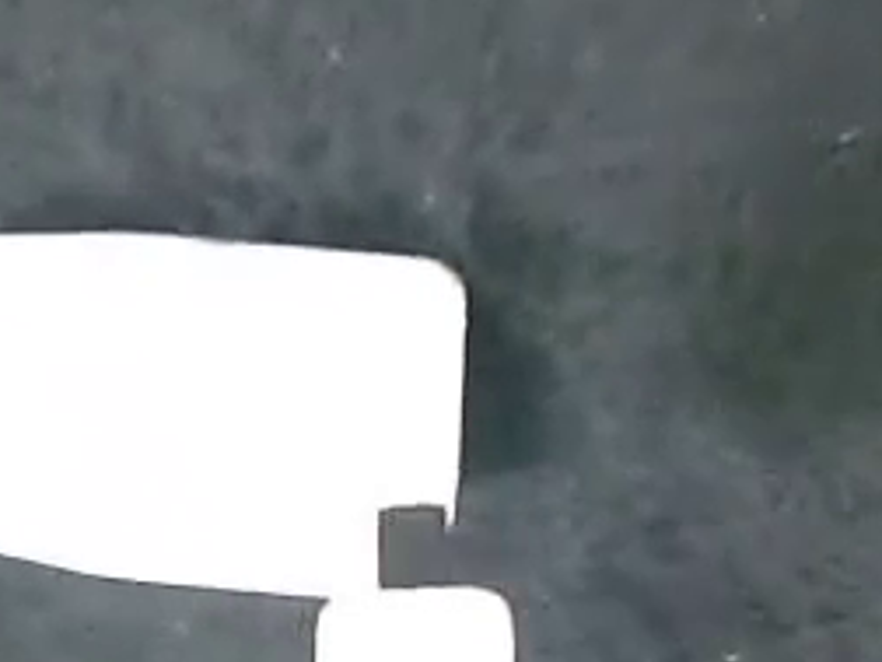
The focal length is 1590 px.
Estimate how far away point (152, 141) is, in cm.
14.6
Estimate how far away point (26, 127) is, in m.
0.146
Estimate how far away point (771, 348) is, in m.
0.154
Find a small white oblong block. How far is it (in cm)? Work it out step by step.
Position in the image: (145, 408)
Opposite edges: (151, 579), (179, 241)
Size in the image = sqrt((179 - 151)^2 + (579 - 241)^2) = 339 px
Actual size ≈ 3.3 cm
Distance = focal length * actual size / size in the image = 1590 * 3.3 / 339 = 15.5 cm
